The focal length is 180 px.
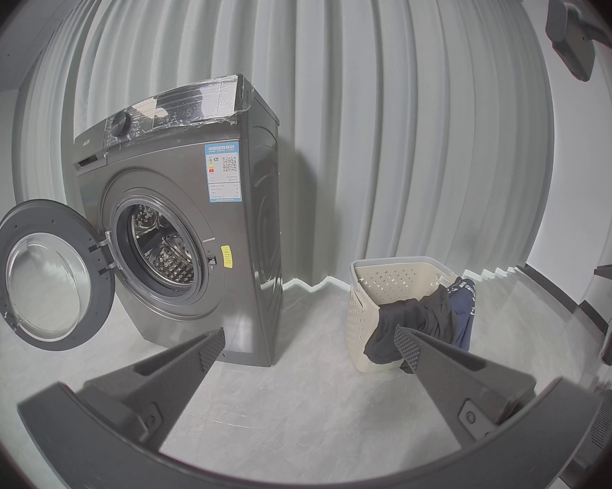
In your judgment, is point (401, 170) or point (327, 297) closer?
point (401, 170)

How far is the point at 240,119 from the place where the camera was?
26.4 centimetres

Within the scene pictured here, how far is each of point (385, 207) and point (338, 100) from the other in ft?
1.85

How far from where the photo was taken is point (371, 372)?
22.29 inches

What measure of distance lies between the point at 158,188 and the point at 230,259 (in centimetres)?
22.8

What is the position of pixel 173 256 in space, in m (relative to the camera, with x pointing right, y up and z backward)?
(-0.585, -0.058, -0.694)

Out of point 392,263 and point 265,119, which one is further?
point 392,263

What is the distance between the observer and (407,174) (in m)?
0.77

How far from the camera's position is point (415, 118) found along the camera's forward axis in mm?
665

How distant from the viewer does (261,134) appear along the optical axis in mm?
384

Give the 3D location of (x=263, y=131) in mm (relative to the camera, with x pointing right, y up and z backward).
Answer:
(-106, 277, -395)

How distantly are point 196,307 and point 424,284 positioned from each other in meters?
0.83

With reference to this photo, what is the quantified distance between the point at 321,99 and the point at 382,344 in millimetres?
886

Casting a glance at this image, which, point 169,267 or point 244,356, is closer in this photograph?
point 244,356

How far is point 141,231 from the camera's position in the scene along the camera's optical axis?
1.922 ft

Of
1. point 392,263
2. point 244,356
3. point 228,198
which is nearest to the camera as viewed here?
point 228,198

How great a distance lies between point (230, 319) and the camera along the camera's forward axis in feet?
1.53

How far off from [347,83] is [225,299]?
0.99 metres

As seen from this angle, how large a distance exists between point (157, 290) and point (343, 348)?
708mm

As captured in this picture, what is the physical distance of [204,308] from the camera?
0.46 metres

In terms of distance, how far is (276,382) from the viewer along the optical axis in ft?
1.77

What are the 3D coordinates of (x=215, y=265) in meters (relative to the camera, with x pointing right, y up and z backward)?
(-0.209, -0.051, -0.395)

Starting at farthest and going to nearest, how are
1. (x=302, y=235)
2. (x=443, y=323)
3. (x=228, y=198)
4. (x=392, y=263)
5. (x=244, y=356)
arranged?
(x=302, y=235) > (x=392, y=263) > (x=244, y=356) > (x=443, y=323) > (x=228, y=198)
